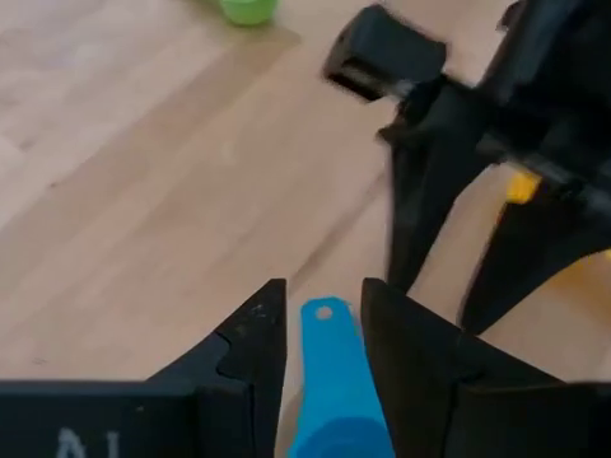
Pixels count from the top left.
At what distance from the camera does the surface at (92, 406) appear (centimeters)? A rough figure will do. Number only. 3
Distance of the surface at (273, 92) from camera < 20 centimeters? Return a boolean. False
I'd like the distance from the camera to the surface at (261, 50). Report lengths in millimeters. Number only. 389
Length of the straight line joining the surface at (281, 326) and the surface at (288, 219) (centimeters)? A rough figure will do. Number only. 22
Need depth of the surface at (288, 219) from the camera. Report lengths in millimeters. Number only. 303
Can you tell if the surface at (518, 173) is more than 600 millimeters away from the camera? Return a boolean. False
